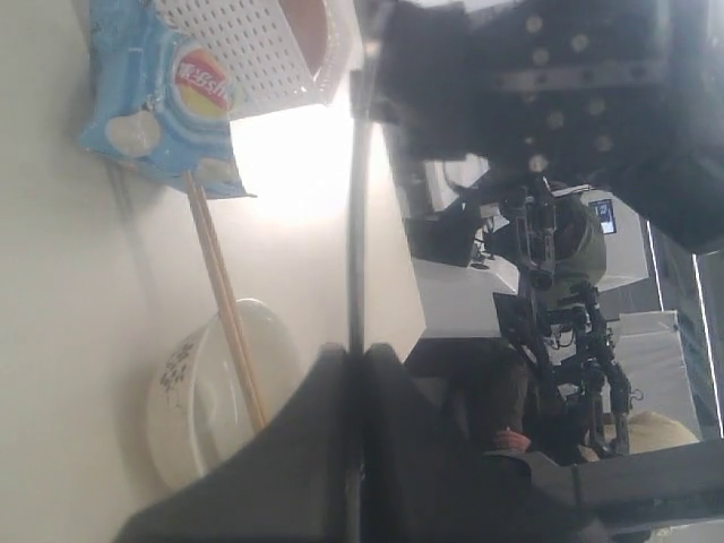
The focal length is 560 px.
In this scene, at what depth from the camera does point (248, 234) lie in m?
0.476

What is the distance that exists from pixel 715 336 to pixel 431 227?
12.144ft

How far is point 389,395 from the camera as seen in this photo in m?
0.090

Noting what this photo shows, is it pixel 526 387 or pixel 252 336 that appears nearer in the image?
pixel 252 336

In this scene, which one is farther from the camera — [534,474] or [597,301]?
[597,301]

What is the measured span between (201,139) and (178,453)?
179 mm

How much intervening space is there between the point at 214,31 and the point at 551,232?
1.698 m

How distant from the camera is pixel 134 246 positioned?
1.131ft

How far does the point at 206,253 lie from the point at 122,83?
0.100m

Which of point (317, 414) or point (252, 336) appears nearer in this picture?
point (317, 414)

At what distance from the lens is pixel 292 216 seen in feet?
1.858

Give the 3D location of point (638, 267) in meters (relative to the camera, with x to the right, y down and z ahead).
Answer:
(2.441, 0.178, 4.925)

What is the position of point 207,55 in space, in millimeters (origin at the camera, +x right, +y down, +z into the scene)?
(-90, -113, 331)

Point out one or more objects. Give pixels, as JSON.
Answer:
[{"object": "thin handle", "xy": [356, 216]}]

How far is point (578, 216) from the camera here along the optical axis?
2926 mm

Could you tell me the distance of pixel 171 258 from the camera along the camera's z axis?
0.376 metres

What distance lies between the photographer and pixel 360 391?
104 millimetres

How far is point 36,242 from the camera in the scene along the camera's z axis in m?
0.281
